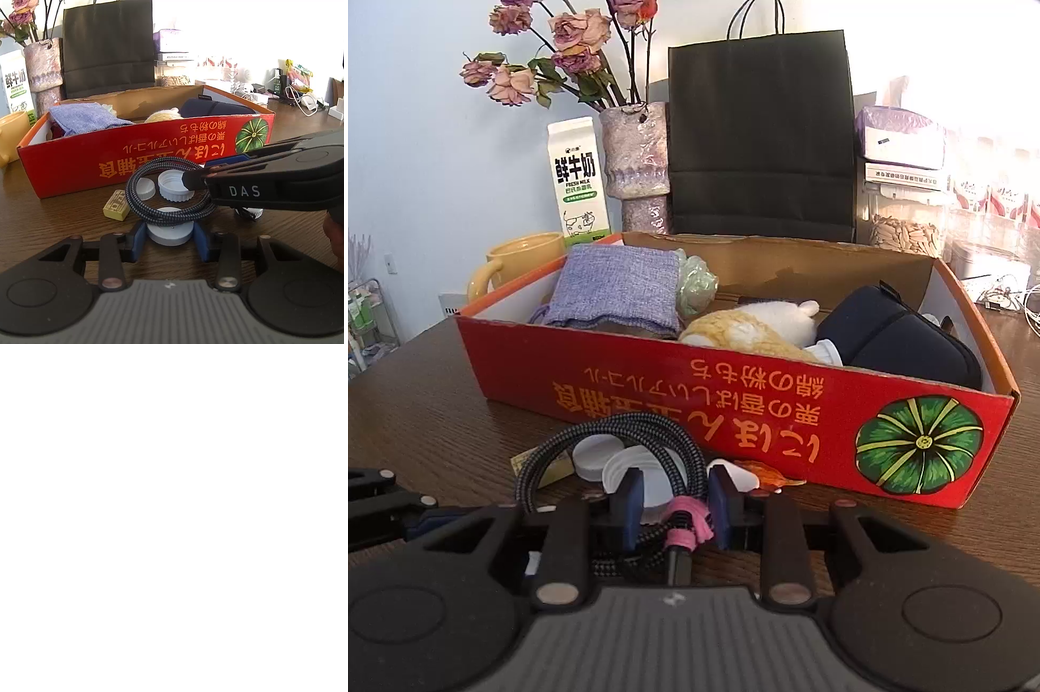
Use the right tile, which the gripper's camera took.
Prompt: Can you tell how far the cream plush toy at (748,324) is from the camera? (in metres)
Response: It's roughly 0.219 m from the lens.

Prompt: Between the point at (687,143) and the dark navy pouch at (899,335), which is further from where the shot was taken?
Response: I think the point at (687,143).

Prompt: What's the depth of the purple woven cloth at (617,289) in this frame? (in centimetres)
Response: Estimated at 26.6 cm.

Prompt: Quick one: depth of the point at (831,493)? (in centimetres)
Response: 17.8 cm, roughly.

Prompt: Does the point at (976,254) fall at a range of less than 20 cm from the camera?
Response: Nope.

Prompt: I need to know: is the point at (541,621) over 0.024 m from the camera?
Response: Yep.

